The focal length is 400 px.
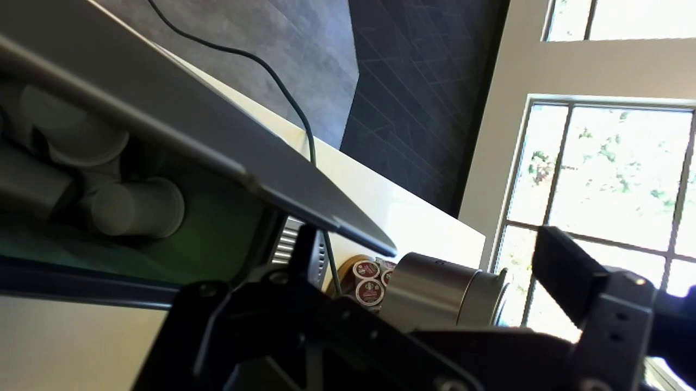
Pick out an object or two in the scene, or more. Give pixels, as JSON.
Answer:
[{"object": "lid", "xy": [217, 136]}]

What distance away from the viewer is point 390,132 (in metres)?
2.697

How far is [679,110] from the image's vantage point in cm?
326.7

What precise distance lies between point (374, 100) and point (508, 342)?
245.9cm

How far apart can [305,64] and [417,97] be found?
51.01 inches

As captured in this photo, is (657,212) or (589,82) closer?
(657,212)

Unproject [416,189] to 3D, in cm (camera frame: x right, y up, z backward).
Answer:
(52.7, 6.2, -321.9)

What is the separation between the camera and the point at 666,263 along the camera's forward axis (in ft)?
10.197

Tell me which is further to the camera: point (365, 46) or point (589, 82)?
point (589, 82)

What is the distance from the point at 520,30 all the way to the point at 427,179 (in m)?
1.981

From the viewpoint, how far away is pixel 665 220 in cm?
318.4

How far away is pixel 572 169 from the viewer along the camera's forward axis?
11.931ft

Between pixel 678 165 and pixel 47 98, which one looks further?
pixel 678 165

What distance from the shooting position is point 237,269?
26.9cm

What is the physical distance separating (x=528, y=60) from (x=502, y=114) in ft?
1.942

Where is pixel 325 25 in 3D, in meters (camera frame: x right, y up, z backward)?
(-0.121, 0.829, -1.929)

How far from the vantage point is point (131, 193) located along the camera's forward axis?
0.934 ft

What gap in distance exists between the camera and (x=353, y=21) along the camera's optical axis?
214.1 centimetres
